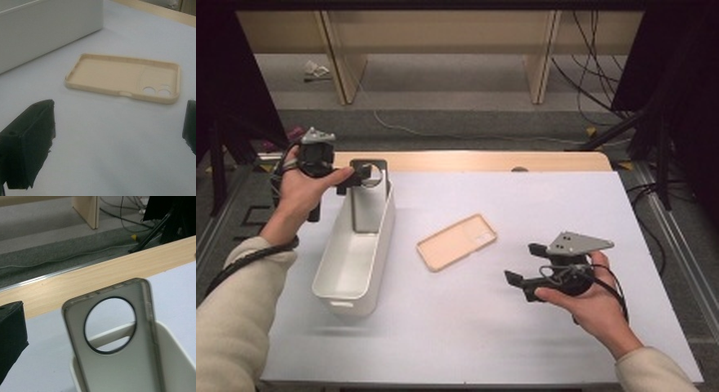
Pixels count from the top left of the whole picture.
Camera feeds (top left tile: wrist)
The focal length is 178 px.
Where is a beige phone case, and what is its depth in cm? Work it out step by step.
Position in the image: (126, 76)
Opposite edges: (71, 69), (180, 85)
Span in pixels = √((180 − 71)² + (85 − 69)²) = 110 px
Physical span ≈ 17.1 cm
Distance from the camera = focal length × physical span ÷ span in pixels = 178 × 17.1 ÷ 110 = 27.7 cm
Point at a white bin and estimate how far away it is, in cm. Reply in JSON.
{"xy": [19, 28], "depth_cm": 28.1}
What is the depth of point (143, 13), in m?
0.428
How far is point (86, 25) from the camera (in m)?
0.356
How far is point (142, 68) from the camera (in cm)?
29.0
